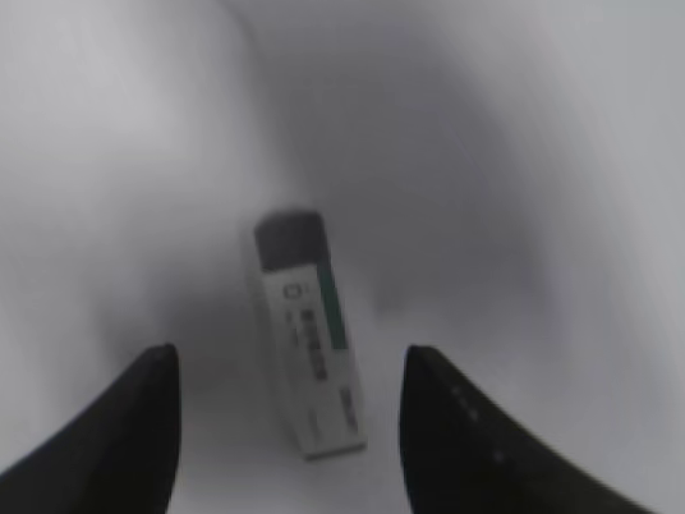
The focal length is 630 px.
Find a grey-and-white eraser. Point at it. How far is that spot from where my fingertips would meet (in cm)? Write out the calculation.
Where the fingertips would meet: pixel (288, 390), depth ≈ 12.0 cm
Grey-and-white eraser: pixel (320, 386), depth ≈ 14.4 cm
Forward = object depth − fingertip depth = 14.4 − 12.0 = 2.4 cm
Right of the fingertips ≈ 0.8 cm
Down from the fingertips ≈ 0.5 cm
Total distance = √(forward² + right² + down²) = √(2.4² + 0.8² + 0.5²) = 2.6 cm
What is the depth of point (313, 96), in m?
0.13
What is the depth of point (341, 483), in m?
0.16
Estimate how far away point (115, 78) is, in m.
0.13
